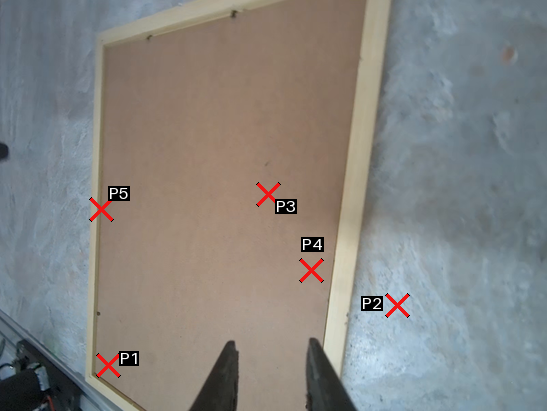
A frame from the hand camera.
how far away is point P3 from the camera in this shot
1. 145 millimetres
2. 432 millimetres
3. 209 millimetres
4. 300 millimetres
3.
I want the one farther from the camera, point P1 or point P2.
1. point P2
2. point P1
2.
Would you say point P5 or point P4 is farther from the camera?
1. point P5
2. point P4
1.
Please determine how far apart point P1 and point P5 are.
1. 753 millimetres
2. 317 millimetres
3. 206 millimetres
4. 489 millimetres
3.
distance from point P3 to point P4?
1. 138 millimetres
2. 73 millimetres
2.
